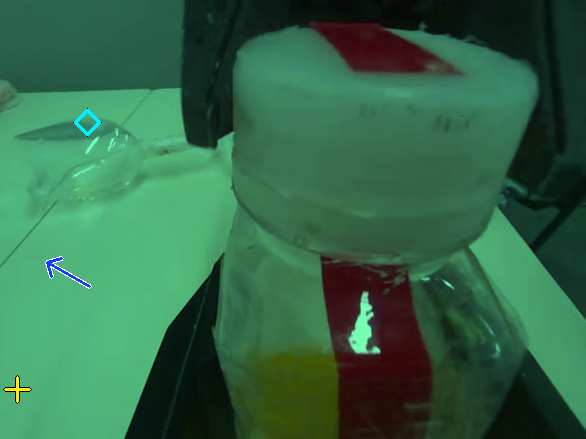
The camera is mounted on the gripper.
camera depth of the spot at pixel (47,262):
27.5 cm
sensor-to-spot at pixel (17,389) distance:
19.4 cm
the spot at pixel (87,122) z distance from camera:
33.3 cm
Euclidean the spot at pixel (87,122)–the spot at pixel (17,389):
23.5 cm
